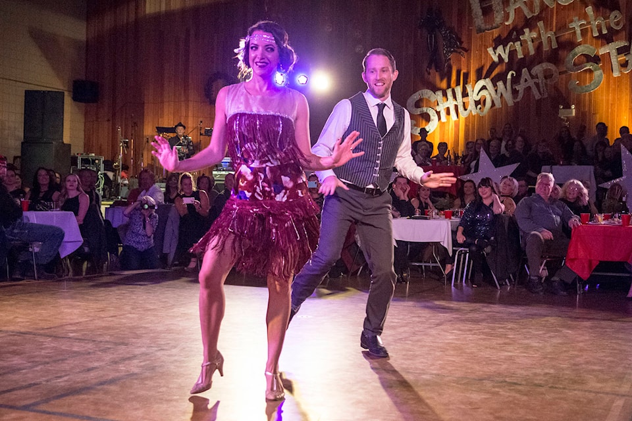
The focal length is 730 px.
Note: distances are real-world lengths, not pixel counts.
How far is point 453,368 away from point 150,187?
214 inches

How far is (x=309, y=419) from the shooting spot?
105 inches

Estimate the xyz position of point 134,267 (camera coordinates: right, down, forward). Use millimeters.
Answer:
(-1982, 622, 8000)

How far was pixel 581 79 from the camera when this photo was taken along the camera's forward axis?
12578mm

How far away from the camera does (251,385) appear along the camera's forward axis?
3137 millimetres

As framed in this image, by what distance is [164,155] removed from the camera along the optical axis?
9.09 ft

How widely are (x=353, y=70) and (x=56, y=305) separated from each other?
10.5 metres

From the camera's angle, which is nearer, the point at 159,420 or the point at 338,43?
the point at 159,420

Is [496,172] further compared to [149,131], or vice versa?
[149,131]

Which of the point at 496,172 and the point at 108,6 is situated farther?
the point at 108,6

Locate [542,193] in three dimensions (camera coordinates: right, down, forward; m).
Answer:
(2.23, -0.17, 7.21)

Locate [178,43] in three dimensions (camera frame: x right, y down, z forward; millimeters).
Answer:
(-3005, -3654, 16031)

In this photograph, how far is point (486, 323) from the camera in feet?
16.4

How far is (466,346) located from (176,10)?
44.7 ft

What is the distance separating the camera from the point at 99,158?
15.4m

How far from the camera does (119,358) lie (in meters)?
3.61

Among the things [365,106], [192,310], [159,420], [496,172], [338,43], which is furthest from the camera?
[338,43]

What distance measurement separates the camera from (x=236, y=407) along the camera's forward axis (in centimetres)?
279

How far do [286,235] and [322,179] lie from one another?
735 mm

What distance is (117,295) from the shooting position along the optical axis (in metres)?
6.05

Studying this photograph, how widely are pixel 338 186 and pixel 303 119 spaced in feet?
2.50

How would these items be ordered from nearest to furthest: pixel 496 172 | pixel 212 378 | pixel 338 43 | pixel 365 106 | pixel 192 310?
pixel 212 378 < pixel 365 106 < pixel 192 310 < pixel 496 172 < pixel 338 43

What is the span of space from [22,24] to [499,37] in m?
9.84
